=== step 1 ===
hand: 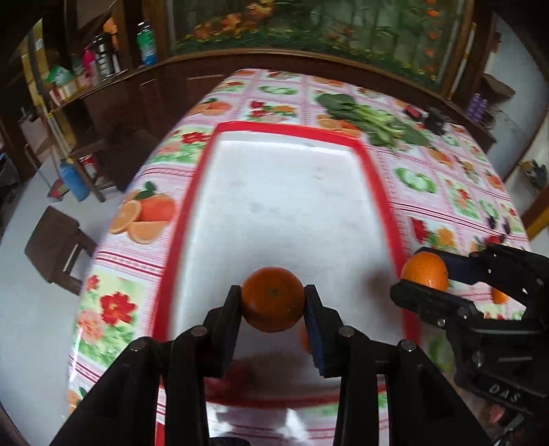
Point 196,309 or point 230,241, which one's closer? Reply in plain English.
Point 196,309.
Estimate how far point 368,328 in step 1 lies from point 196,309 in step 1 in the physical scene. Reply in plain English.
That's roughly 147 mm.
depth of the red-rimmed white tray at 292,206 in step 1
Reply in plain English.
Its depth is about 218 mm.
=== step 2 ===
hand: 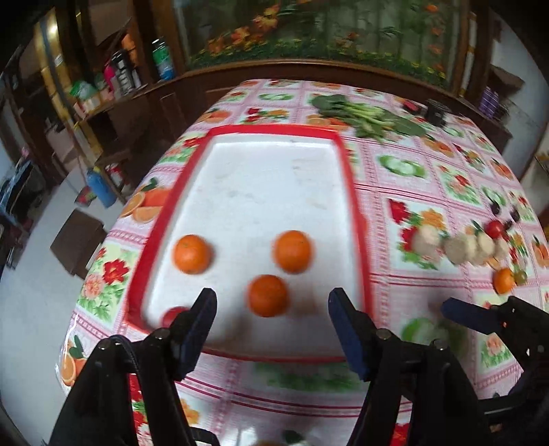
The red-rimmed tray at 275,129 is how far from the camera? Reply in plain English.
Depth: 289 mm.
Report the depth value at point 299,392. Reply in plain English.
About 130 mm from the camera.
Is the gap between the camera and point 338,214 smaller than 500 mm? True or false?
true
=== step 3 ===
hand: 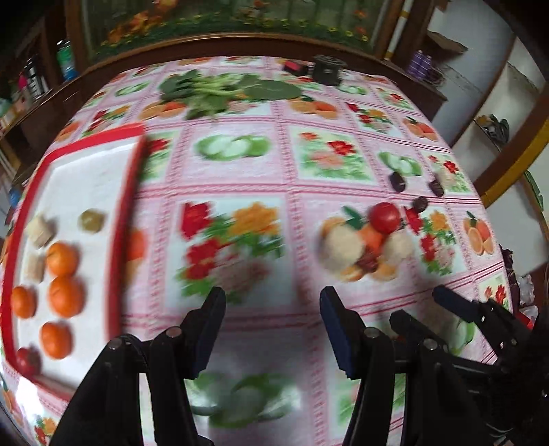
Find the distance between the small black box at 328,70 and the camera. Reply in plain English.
I'd estimate 324 mm.
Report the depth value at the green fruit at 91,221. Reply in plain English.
143 mm.
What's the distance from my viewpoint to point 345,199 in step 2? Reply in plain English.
About 228 mm from the camera.
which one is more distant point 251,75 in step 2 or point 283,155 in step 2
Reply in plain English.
Point 251,75 in step 2 lies farther out.
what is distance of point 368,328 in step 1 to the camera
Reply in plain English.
Looks like 157 mm.
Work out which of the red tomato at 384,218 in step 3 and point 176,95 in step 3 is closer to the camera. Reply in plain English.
The red tomato at 384,218 in step 3 is closest.
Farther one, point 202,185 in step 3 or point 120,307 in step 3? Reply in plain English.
Point 202,185 in step 3.
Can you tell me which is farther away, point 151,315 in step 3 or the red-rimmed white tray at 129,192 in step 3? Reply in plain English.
That would be the red-rimmed white tray at 129,192 in step 3.
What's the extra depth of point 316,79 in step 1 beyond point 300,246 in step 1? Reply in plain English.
242 mm, approximately.
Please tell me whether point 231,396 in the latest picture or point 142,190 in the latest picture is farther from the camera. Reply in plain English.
point 142,190 in the latest picture
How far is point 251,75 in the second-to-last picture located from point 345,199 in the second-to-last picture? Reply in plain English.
1163 mm
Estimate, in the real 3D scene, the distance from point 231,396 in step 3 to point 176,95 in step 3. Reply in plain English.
About 392 mm.
